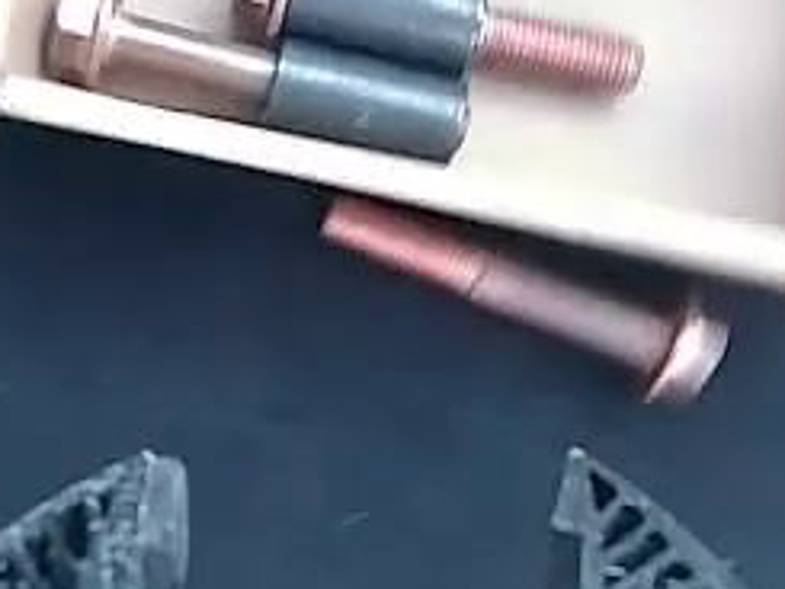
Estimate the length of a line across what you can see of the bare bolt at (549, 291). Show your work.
Physical size ~ 7.1 cm
Edges: (360, 199), (714, 372)
Size in pixels = sqrt((714 - 360)**2 + (372 - 199)**2) = 394 px
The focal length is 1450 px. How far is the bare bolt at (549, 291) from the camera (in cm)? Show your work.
Distance from the camera = focal length * physical size / size in pixels = 1450 * 7.1 / 394 = 26.1 cm
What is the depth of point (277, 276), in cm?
27.6
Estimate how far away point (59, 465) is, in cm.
27.6
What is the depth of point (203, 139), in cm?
22.8
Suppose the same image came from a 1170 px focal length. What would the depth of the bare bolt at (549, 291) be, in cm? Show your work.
Distance from the camera = focal length * physical size / size in pixels = 1170 * 7.1 / 394 = 21.1 cm
